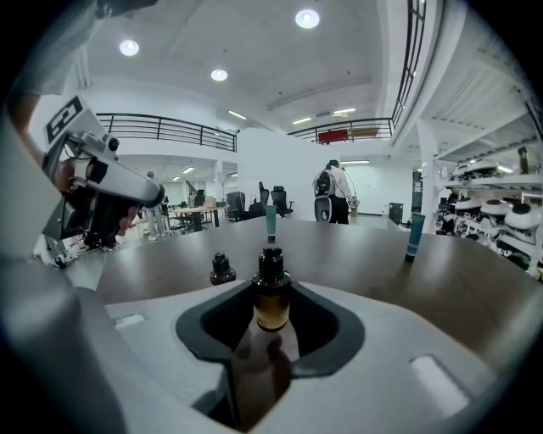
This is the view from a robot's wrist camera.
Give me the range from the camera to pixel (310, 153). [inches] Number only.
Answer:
131
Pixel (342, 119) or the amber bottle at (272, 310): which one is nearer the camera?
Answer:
amber bottle at (272, 310)
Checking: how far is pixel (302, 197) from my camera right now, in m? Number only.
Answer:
3.68
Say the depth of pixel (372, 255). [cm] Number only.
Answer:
26
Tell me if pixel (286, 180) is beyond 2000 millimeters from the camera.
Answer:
Yes
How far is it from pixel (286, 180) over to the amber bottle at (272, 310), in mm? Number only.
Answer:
3985
